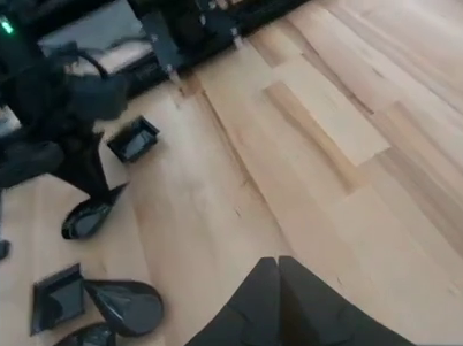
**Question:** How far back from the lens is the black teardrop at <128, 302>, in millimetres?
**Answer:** Somewhere near 348 millimetres.

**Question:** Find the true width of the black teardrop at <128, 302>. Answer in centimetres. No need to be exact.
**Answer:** Something like 6 centimetres.

